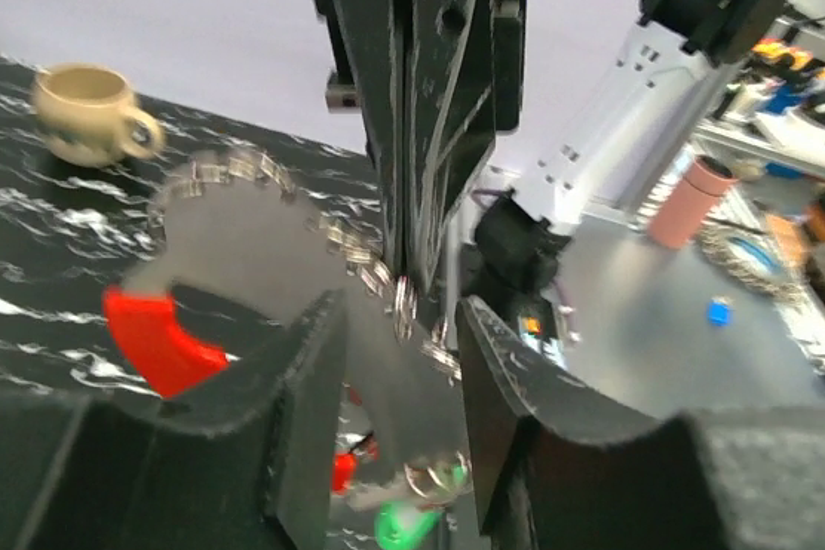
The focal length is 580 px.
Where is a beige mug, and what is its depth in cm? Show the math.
Pixel: (94, 125)
Edges: (88, 64), (107, 165)
Size in the image = sqrt((107 - 88)**2 + (165 - 64)**2) = 103 px
True size ~ 11.6 cm
Distance from the camera = focal length * true size / size in the image = 580 * 11.6 / 103 = 65.3 cm
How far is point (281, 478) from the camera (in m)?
0.070
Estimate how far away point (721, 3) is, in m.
0.441
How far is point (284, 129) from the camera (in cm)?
86.1
